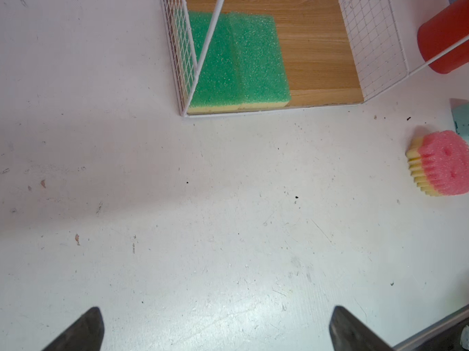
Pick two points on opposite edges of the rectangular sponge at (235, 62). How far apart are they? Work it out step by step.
Actual size ≈ 12.0 cm
Endpoints: (232, 12), (239, 109)
Size in pixels = √((239 - 232)² + (109 - 12)²) = 97 px
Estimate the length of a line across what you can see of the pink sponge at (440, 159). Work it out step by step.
Actual size ≈ 9.6 cm
Endpoints: (434, 132), (448, 195)
Size in pixels = √((448 - 434)² + (195 - 132)²) = 65 px
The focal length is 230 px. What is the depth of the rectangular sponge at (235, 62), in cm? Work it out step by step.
Depth = focal length · actual size / size in pixels = 230 · 12.0 / 97 = 28.5 cm
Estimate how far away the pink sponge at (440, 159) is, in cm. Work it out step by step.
Depth = focal length · actual size / size in pixels = 230 · 9.6 / 65 = 34.0 cm
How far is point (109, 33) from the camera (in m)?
0.279
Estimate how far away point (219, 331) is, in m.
0.263
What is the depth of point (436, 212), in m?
0.393
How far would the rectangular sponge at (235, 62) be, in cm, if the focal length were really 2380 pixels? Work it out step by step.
Depth = focal length · actual size / size in pixels = 2380 · 12.0 / 97 = 294.4 cm
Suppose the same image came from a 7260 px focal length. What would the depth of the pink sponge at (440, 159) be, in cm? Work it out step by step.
Depth = focal length · actual size / size in pixels = 7260 · 9.6 / 65 = 1072.2 cm
